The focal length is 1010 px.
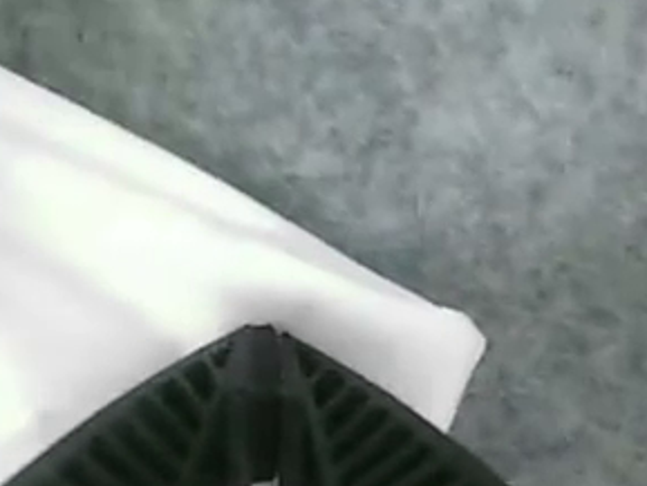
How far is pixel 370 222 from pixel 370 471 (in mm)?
33

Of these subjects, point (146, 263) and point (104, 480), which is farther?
point (146, 263)

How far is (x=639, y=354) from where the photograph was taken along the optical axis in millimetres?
126

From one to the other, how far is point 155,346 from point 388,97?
41 millimetres

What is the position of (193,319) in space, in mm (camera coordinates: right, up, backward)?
(-16, -9, -124)

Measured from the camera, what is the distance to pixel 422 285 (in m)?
0.124

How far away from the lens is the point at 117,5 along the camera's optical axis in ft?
0.379

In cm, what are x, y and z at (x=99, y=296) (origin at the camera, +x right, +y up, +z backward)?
(-2.7, -0.6, -12.2)

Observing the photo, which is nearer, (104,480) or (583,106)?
(104,480)

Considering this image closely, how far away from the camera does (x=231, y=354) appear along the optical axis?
0.390ft

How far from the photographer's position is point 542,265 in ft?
0.405

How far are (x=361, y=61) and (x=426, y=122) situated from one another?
1.1 cm

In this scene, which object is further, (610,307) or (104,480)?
(610,307)

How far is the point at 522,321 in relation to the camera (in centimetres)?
12.5

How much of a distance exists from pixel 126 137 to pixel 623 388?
6.9 cm

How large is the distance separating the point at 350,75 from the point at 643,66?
0.035 meters

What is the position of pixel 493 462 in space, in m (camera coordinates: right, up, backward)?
(0.022, -0.028, -0.129)

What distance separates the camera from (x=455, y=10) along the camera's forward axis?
11.6cm

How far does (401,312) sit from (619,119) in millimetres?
35

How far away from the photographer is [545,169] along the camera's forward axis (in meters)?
0.121

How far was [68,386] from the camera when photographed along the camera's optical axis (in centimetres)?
12.5
